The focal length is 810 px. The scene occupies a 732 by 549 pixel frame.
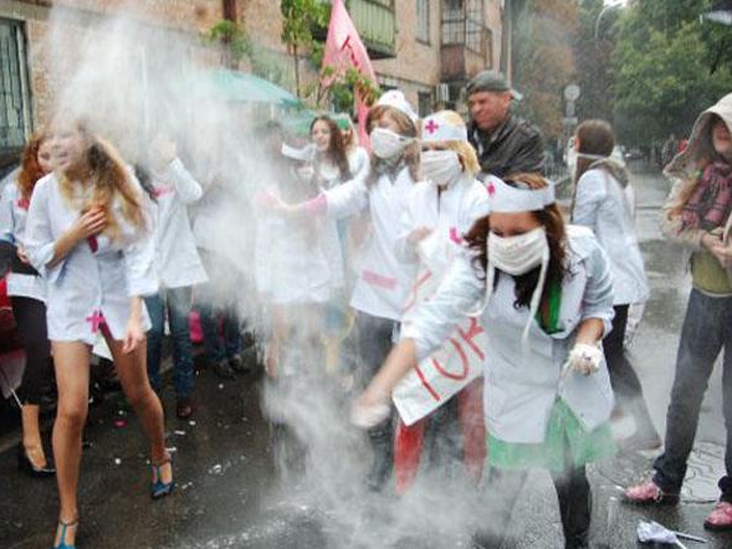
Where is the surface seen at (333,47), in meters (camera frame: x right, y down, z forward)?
(-0.35, -2.45, 8.76)

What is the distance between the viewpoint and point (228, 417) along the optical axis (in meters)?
5.21

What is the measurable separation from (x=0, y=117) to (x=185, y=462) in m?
5.84

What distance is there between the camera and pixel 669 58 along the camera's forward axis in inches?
1338

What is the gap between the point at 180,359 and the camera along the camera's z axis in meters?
5.23

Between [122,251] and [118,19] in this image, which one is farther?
[118,19]

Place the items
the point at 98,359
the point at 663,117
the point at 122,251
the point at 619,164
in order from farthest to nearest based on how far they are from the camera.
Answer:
the point at 663,117 > the point at 98,359 > the point at 619,164 > the point at 122,251

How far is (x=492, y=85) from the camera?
407cm

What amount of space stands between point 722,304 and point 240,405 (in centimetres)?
311

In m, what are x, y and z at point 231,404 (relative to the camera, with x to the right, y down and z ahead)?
(-0.91, 0.88, 5.48)

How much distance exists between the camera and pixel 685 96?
34.6 m

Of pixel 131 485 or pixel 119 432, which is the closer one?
pixel 131 485

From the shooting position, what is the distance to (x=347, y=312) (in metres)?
5.83

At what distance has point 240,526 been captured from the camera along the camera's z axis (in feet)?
12.2

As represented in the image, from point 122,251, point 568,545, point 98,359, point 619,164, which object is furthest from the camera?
point 98,359

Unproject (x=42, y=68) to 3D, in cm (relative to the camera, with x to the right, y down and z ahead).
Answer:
(-364, -232, 901)

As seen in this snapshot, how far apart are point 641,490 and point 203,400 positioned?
295 centimetres

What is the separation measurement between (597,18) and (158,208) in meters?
50.2

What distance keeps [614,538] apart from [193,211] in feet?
12.8

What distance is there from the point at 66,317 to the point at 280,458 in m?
1.56

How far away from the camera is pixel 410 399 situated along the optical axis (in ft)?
12.2

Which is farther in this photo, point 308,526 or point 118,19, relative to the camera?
point 118,19

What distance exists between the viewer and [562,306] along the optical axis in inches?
109
